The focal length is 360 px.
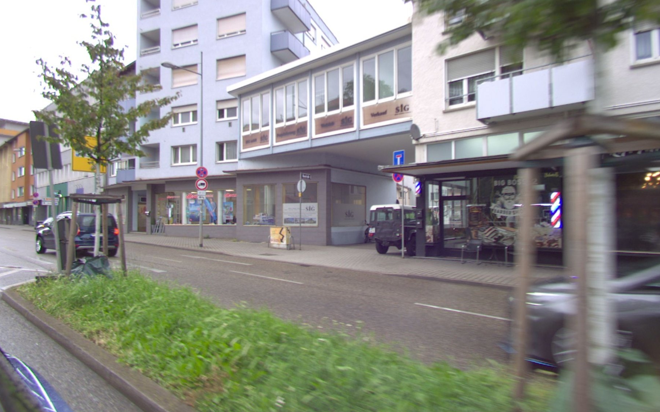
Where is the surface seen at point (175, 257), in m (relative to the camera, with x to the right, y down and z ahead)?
(-6.35, 2.06, 14.95)

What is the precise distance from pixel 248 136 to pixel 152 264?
1065 centimetres

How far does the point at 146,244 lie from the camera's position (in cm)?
2184

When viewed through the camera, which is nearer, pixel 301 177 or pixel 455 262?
pixel 455 262

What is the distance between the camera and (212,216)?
81.0 ft

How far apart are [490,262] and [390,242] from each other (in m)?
3.88

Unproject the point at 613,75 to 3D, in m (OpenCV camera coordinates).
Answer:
(1.31, -0.59, 1.69)

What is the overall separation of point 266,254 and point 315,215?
14.1 ft

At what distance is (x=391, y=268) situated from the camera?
1158cm

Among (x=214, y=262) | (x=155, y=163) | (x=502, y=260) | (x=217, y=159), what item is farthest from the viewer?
(x=155, y=163)

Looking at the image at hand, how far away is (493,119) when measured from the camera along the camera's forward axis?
11.7 metres

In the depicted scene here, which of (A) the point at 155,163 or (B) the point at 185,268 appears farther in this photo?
(A) the point at 155,163

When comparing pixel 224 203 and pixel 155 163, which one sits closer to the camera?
pixel 224 203

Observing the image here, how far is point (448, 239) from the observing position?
46.1 feet

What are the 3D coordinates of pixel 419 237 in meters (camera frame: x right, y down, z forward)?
(3.75, 1.28, 15.35)

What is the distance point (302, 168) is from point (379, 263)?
8.43 m

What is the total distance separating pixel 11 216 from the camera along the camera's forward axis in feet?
189

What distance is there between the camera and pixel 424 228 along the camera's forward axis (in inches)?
535

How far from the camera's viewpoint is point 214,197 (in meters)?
29.8

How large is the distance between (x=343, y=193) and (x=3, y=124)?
77.2 m

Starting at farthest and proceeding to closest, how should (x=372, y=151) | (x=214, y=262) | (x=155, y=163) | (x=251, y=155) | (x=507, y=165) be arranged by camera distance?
(x=155, y=163), (x=251, y=155), (x=372, y=151), (x=214, y=262), (x=507, y=165)

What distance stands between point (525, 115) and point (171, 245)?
60.9 ft

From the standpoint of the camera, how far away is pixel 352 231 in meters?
21.4
